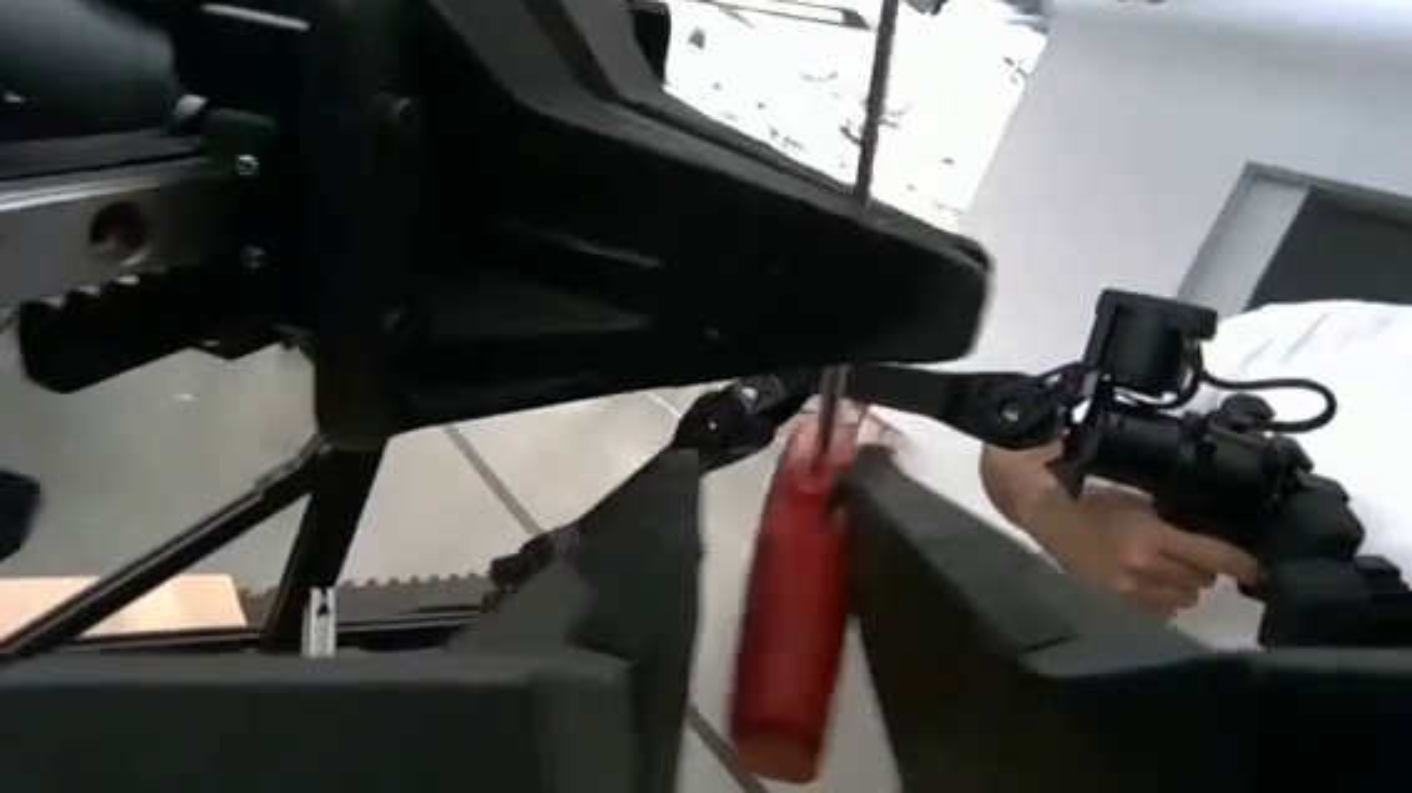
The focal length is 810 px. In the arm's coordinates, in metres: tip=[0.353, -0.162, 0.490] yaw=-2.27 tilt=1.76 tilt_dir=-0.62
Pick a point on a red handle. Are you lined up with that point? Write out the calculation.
Red handle: pixel (787, 594)
Going straight down, the gripper lands at: (779, 492)
Offset right in the picture ≈ 0.003 m
Offset up in the picture ≈ -0.013 m
Picture right, in the arm's axes = (cos(yaw), sin(yaw)) = (cos(-2.27), sin(-2.27)) = (-0.644, -0.765)
Picture up, in the arm's axes = (-sin(yaw), cos(yaw)) = (0.765, -0.644)
Move = offset right · picture right + offset up · picture up = 0.003 · (-0.644, -0.765) + (-0.013) · (0.765, -0.644) = (-0.012, 0.006) m
New position = tip + move = (0.353, -0.162) + (-0.012, 0.006) = (0.341, -0.156) m
Length of the move = √((-0.012)² + 0.006²) = 0.013 m
Lined up (within 0.02 m)? 0.013 < 0.02, so yes
